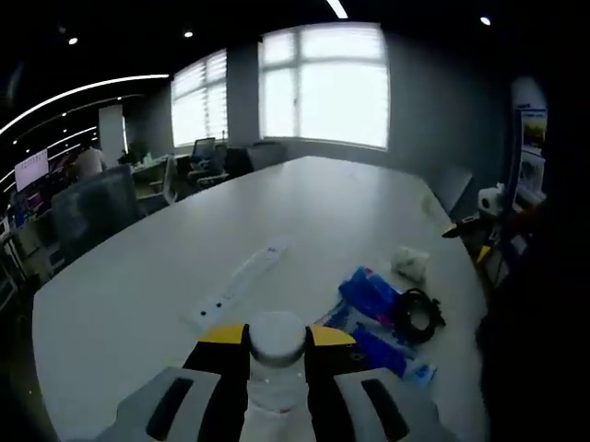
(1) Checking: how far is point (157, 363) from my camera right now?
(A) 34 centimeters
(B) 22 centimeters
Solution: B
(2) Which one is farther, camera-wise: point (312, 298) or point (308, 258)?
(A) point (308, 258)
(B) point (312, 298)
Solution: A
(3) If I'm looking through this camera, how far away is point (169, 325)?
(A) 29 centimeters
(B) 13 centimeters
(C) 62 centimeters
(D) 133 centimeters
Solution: A
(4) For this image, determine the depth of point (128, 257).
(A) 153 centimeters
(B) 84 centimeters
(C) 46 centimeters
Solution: C
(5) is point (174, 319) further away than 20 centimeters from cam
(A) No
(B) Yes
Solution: B
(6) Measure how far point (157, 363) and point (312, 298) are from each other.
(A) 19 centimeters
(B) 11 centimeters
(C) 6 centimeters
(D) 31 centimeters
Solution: D
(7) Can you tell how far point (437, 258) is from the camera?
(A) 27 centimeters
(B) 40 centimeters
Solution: B
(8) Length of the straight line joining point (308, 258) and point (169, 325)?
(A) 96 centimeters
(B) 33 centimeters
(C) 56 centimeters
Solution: B
